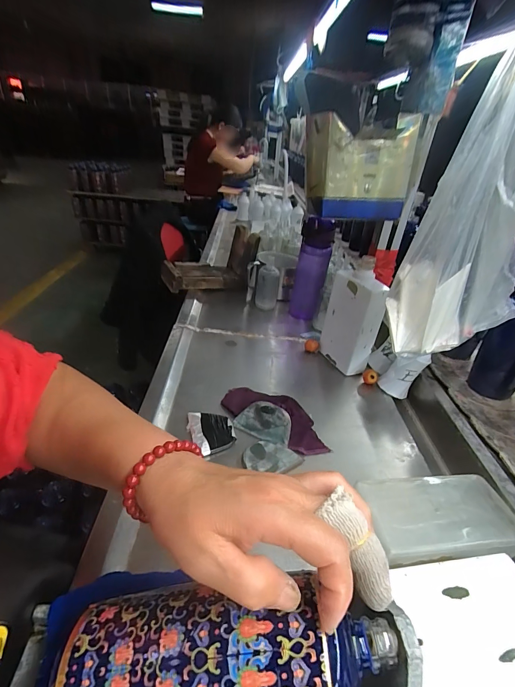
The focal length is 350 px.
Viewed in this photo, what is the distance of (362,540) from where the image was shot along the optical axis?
178 millimetres

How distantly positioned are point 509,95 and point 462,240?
0.131 m

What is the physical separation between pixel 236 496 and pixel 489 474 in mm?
404

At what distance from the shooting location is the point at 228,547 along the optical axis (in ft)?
0.545

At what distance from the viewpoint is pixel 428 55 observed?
53.2 cm

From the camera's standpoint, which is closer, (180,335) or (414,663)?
(414,663)

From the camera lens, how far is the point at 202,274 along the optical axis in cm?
96.0

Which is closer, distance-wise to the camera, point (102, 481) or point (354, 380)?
point (102, 481)

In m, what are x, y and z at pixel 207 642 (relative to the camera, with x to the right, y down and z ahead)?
(-0.027, 0.161, 0.168)

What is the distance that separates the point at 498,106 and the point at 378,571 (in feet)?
1.427

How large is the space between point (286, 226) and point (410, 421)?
0.821m

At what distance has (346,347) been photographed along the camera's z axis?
2.164 ft

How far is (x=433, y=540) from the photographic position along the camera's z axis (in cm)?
32.9

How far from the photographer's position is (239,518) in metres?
0.169

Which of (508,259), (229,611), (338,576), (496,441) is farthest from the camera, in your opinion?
(496,441)

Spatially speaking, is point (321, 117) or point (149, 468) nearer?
point (149, 468)

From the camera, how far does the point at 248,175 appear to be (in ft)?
8.162

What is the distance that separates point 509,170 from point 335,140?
23.5 centimetres

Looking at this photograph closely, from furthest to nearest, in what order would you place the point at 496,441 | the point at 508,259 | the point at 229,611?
the point at 496,441 > the point at 508,259 > the point at 229,611

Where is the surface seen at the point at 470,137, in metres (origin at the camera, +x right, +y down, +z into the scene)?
(0.221, -0.209, 0.383)

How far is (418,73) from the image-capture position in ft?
1.790

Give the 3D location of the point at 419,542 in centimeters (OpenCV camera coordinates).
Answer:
(16.3, 20.3, 32.5)

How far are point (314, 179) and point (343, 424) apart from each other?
38.5 cm
